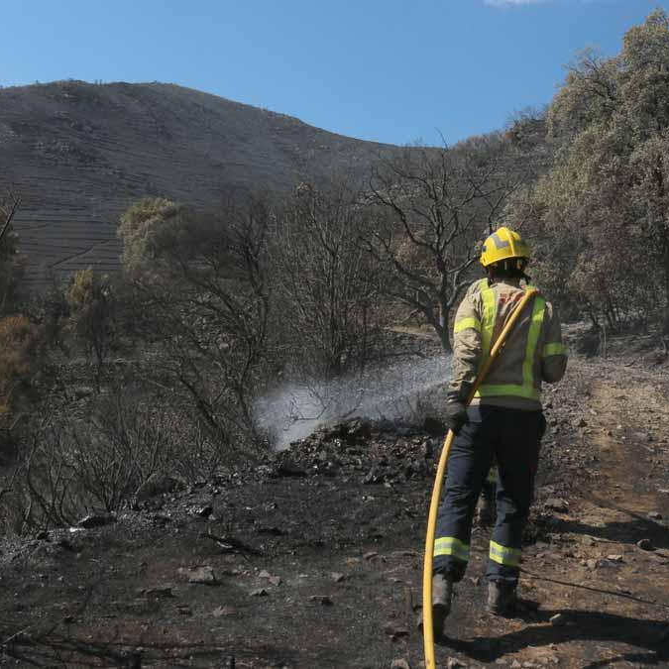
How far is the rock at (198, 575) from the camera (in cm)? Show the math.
Edges: (178, 573), (216, 573)
Actual size ≈ 24.5 cm
Size in the image = 216 − 178 = 38 px
Focal length ≈ 760 px
Distance = focal length × actual size / size in the image = 760 × 24.5 / 38 = 490.0 cm
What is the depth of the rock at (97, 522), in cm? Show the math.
Edges: (74, 525), (115, 517)
Actual size ≈ 32.2 cm
Size in the image = √((115 − 74)² + (525 − 517)²) = 42 px
Distance = focal length × actual size / size in the image = 760 × 32.2 / 42 = 582.7 cm
